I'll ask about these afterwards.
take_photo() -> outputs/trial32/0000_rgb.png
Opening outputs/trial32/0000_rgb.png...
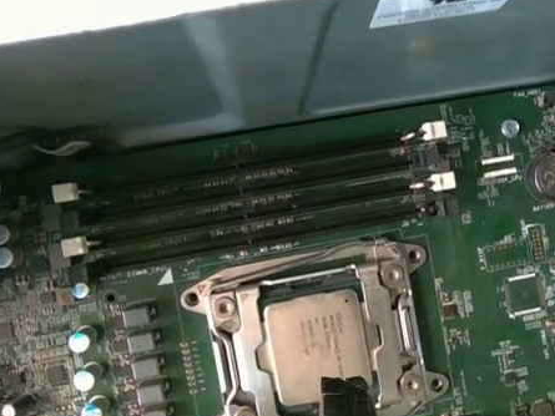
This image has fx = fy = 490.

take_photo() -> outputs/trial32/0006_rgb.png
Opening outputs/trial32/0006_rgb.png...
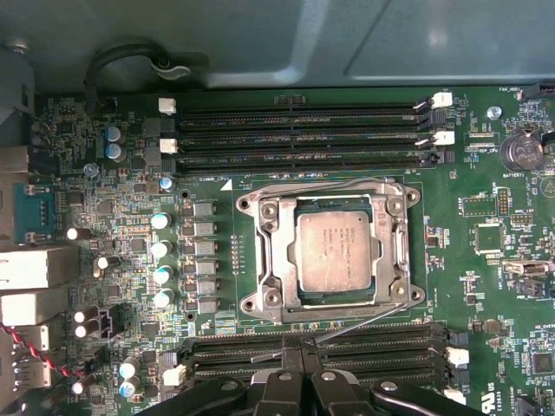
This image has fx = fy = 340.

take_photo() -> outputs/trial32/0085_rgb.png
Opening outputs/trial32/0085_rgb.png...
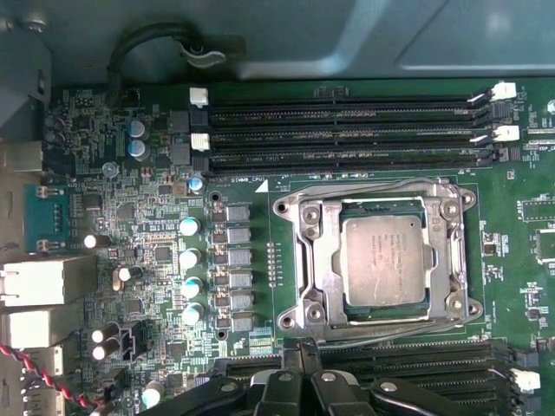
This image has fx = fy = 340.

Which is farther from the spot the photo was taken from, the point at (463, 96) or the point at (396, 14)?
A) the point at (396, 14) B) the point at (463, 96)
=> B)
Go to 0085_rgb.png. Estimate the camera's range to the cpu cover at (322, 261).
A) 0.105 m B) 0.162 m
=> B)
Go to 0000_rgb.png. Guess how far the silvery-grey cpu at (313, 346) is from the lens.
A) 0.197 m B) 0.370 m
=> A)
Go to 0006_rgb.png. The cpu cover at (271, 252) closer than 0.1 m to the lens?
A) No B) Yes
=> A)
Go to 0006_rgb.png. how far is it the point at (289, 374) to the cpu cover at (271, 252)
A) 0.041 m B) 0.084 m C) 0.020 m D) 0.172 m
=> B)
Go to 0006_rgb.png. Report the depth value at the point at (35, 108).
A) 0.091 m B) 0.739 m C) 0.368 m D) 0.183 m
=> D)
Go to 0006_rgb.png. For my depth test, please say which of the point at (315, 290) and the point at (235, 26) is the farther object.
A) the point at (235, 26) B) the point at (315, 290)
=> B)
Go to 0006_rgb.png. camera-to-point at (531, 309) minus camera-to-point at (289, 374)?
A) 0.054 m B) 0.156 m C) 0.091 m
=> C)
